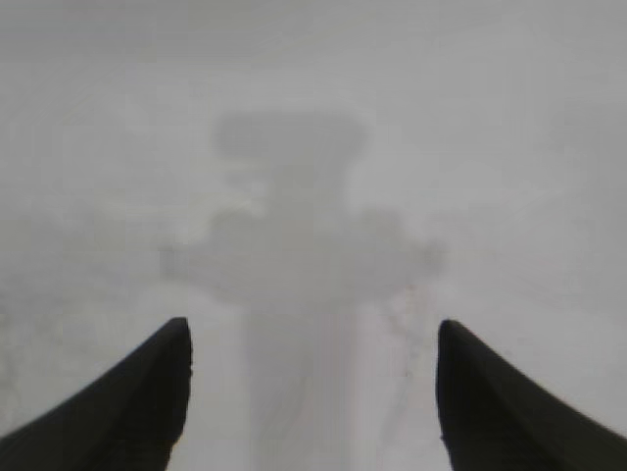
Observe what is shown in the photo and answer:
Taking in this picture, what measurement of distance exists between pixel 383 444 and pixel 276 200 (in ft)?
0.588

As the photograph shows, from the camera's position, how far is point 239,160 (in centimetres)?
32.4

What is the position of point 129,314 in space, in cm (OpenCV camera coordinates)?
(-12.1, 5.8, 32.7)

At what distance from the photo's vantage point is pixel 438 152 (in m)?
0.330

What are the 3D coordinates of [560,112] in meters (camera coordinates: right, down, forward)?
(0.160, -0.074, 0.333)

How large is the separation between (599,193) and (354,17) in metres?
0.199

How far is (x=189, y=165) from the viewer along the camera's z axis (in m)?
0.322

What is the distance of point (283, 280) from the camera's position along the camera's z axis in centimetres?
33.1

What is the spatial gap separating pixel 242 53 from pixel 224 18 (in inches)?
0.95

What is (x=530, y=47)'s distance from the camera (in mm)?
328

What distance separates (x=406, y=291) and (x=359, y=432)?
10.0 cm

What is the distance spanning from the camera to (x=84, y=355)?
12.87 inches

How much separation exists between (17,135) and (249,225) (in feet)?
0.503

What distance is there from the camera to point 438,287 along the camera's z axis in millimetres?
337

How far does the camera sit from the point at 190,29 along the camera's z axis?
31.8 centimetres

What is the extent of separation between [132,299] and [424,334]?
19.3 cm

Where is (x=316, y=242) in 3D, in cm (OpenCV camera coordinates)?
(0.0, 1.2, 33.0)

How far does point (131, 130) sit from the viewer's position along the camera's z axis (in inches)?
12.57
